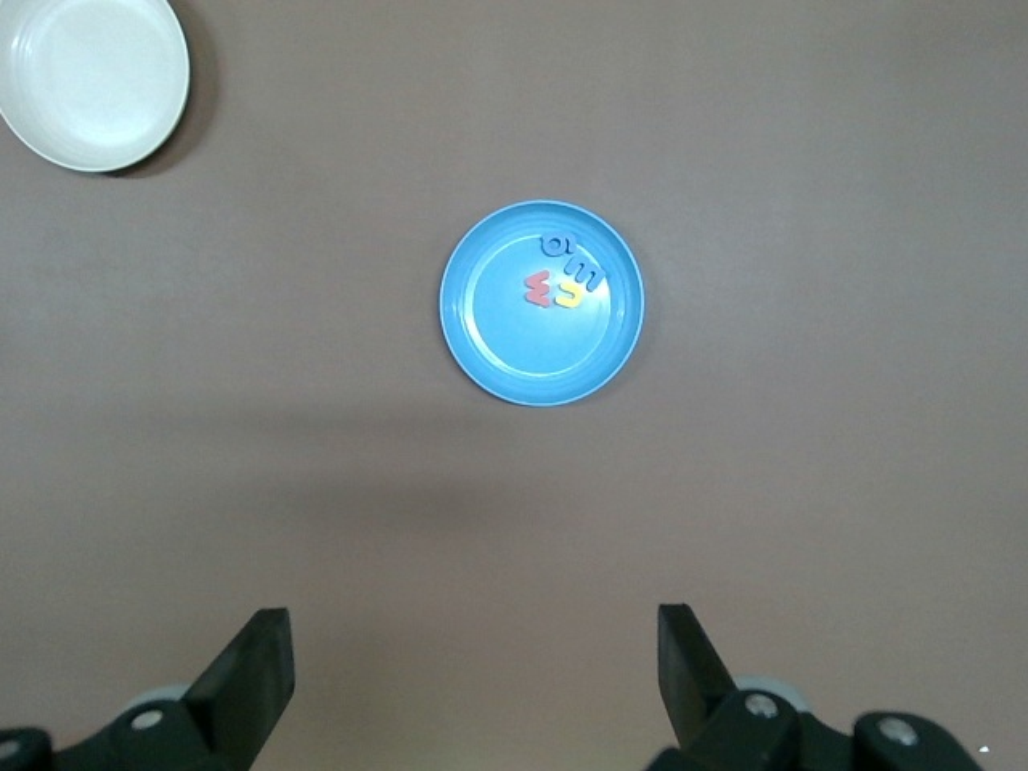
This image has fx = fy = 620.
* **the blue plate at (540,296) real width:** 196 mm
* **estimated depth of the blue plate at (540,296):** 617 mm
